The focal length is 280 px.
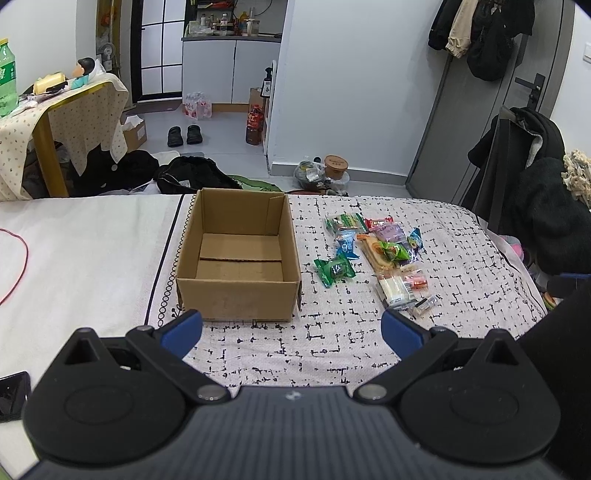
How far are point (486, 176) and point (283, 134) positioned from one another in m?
1.138

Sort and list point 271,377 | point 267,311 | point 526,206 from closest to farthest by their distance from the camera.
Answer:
point 271,377, point 267,311, point 526,206

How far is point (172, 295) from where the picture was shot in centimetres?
40.2

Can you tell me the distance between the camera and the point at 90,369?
0.056m

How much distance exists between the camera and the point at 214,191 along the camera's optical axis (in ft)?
1.478

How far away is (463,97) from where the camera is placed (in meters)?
1.110

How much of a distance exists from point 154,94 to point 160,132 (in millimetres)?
1132

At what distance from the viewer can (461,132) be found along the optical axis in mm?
1182

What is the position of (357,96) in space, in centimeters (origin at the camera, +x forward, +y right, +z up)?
(133.9, 36.1, 83.6)

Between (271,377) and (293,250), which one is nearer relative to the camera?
(271,377)

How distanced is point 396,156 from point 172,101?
8.016 ft

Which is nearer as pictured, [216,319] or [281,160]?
[216,319]

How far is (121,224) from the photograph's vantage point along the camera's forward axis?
49.5 cm

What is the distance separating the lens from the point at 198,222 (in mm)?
449

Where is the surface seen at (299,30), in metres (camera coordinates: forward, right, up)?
(1.048, 0.038, 1.068)

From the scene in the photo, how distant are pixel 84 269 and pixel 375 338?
20.50 inches

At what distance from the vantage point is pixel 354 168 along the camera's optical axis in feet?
5.470

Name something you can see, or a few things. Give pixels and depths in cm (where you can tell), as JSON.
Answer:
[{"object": "black phone", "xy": [13, 395]}, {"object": "blanket", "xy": [332, 340], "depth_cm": 37.9}, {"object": "empty open cardboard box", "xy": [238, 259], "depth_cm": 47.1}, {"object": "red cable", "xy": [26, 258]}, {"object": "white sheet", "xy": [74, 251], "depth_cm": 42.3}, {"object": "green packet", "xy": [334, 270], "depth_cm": 45.6}]
